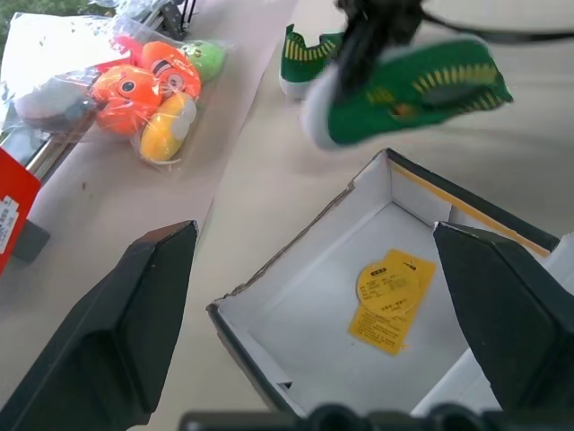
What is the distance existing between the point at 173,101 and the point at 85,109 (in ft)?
0.301

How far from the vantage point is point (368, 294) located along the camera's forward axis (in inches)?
10.35

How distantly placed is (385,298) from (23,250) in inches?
14.56

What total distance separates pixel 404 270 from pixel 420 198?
55mm

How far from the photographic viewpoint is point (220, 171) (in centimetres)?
37.5

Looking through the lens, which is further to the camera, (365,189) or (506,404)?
(365,189)

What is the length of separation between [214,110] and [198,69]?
71 mm

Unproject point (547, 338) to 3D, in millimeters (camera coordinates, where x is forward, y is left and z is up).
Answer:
(60, -45, -21)

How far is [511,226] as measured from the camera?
209mm

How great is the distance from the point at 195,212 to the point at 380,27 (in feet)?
0.754

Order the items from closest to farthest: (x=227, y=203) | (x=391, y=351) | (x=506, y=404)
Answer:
(x=506, y=404) < (x=391, y=351) < (x=227, y=203)

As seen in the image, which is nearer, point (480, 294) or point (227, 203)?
point (480, 294)

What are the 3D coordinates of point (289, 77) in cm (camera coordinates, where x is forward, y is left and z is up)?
(41.1, -0.3, 16.3)

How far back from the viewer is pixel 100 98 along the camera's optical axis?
0.383 m

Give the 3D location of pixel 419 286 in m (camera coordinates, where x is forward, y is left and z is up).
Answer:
(0.255, -0.096, -0.050)

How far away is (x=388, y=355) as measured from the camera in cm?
23.7

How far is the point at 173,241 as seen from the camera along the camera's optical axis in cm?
8.4

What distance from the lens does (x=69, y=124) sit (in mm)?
381

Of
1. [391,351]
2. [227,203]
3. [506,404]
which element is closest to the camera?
[506,404]

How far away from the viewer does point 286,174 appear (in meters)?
0.348

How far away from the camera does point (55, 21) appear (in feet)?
1.422

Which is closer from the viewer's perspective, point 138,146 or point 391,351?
point 391,351

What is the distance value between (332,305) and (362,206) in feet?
0.275
